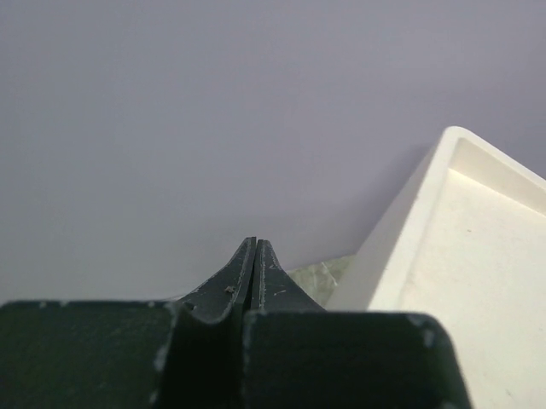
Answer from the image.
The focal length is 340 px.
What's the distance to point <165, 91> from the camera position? 22.5 centimeters
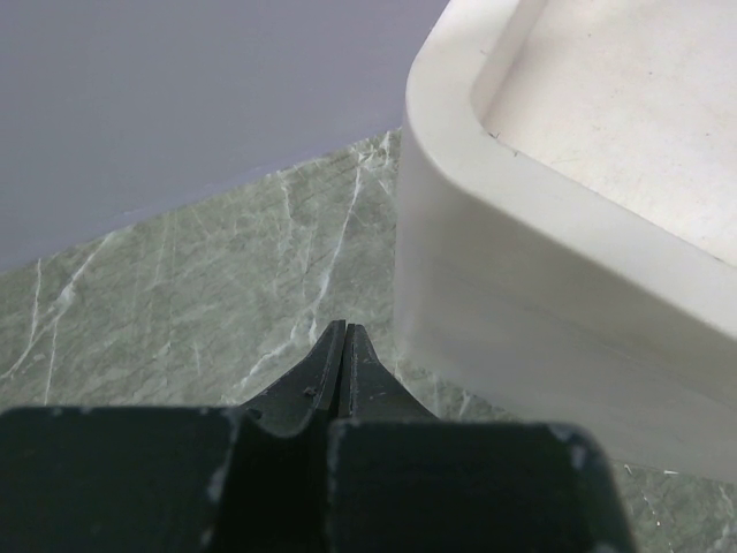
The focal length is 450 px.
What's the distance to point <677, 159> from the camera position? 13.0 centimeters
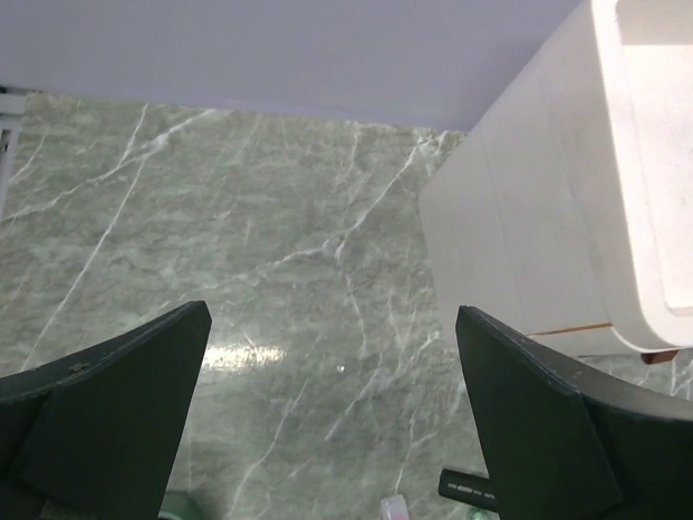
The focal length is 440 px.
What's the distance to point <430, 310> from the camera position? 45.6 centimeters
